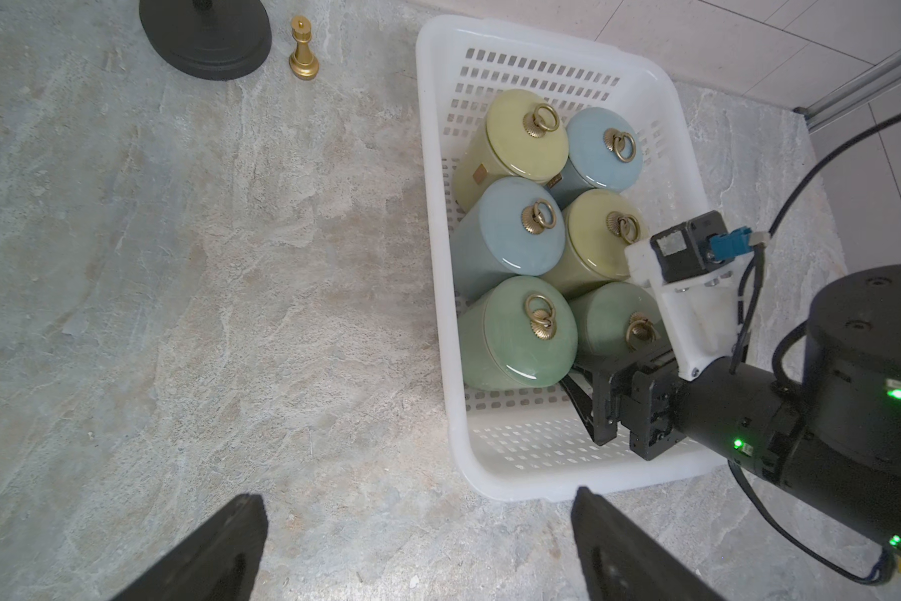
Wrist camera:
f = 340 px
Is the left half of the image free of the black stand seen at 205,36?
no
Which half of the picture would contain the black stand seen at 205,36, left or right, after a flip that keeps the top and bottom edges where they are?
right
